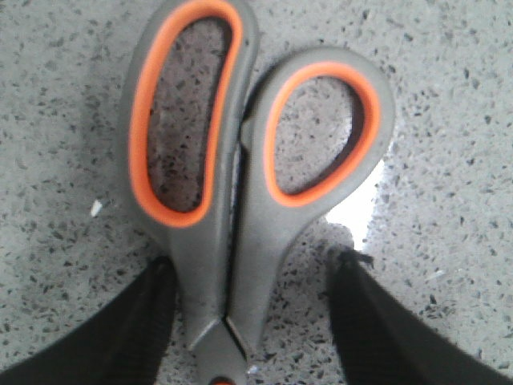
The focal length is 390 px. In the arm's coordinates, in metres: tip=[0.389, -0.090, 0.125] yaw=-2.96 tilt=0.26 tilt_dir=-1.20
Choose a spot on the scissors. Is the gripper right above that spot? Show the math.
Scissors: pixel (233, 241)
Spot straight below the gripper: (255, 287)
Offset right in the picture ~ -0.008 m
Offset up in the picture ~ 0.013 m
Picture right, in the arm's axes = (cos(yaw), sin(yaw)) = (cos(-2.96), sin(-2.96)) = (-0.984, -0.181)
Picture up, in the arm's axes = (-sin(yaw), cos(yaw)) = (0.181, -0.984)
Move = offset right * picture right + offset up * picture up = -0.008 * (-0.984, -0.181) + 0.013 * (0.181, -0.984) = (0.010, -0.011) m
New position = tip + move = (0.389, -0.090) + (0.010, -0.011) = (0.399, -0.101) m
Distance to move = sqrt(0.010**2 + (-0.011)**2) = 0.015 m
Lined up (within 0.02 m)? 0.015 < 0.02, so yes
